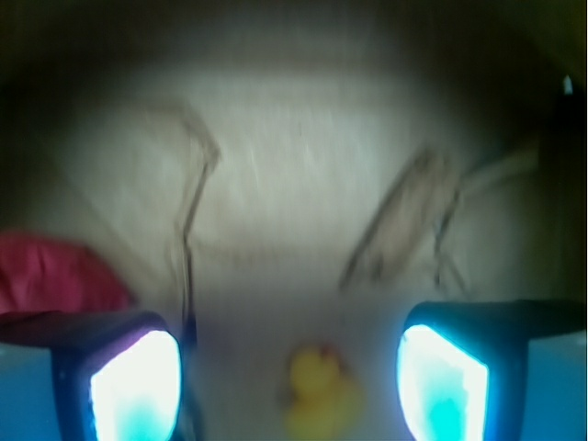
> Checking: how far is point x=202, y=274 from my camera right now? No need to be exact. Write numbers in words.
Twelve centimetres.
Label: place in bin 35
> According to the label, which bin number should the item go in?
It should go in bin 35.
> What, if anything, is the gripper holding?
The gripper isn't holding anything; its jaws are open and empty.
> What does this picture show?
A blurry view between two brightly lit gripper jaws shows a small yellow duck-like object on a pale brownish surface, with crumpled red material at the left and creased, brownish shapes further back.
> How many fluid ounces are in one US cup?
8 fluid ounces
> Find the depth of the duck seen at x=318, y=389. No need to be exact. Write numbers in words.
Thirteen centimetres.
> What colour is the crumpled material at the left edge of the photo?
It is red.
